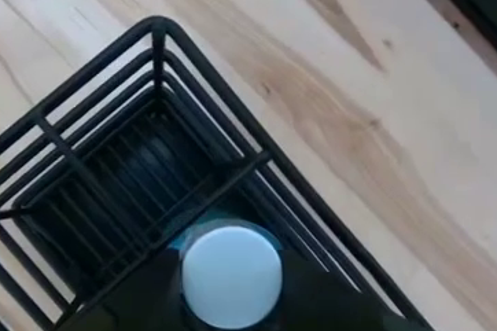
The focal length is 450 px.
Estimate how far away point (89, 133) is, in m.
0.191
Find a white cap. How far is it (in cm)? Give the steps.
Position in the image: (232, 279)
Edge pixels: (231, 225), (231, 328)
Apparent size = 328 − 225 = 103 px
Real size ≈ 2.2 cm
Depth = focal length × real size / apparent size = 450 × 2.2 / 103 = 9.6 cm
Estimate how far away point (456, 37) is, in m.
0.205
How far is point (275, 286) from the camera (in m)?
0.096
